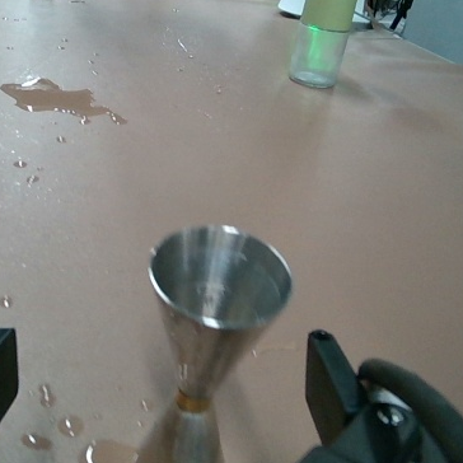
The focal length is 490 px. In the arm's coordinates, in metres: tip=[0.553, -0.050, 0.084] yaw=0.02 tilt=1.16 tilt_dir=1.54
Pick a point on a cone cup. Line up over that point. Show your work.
Cone cup: at (219, 299)
Where the gripper would land: (162, 357)
Gap right in the picture ~ 0.019 m
Gap up in the picture ~ 0.022 m
Picture right, in the arm's axes = (cos(yaw), sin(yaw)) = (cos(0.02), sin(0.02)) = (1.000, 0.020)
Picture up, in the arm's axes = (-sin(yaw), cos(yaw)) = (-0.020, 1.000)
Move = gap right * picture right + gap up * picture up = 0.019 * (1.000, 0.020) + 0.022 * (-0.020, 1.000) = (0.019, 0.022) m
New position = tip + move = (0.553, -0.050) + (0.019, 0.022) = (0.572, -0.028) m
Length of the move = sqrt(0.019**2 + 0.022**2) = 0.029 m
Already lined up (within 0.02 m)? 0.029 >= 0.02, so no
